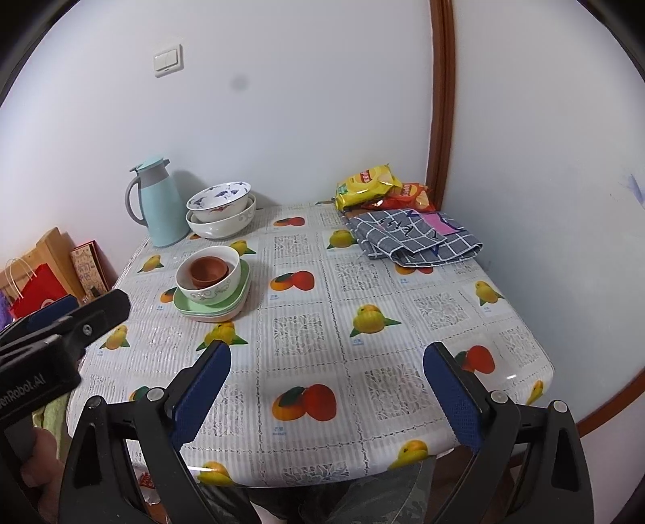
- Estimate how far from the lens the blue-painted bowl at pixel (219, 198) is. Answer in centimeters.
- Roughly 64.9 cm from the viewpoint.
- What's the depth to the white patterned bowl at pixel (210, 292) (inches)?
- About 14.0 in from the camera.
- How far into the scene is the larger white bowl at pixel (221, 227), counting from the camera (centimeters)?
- I'd say 54.2 cm.
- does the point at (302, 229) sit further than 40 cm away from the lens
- yes
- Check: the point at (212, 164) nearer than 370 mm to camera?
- no
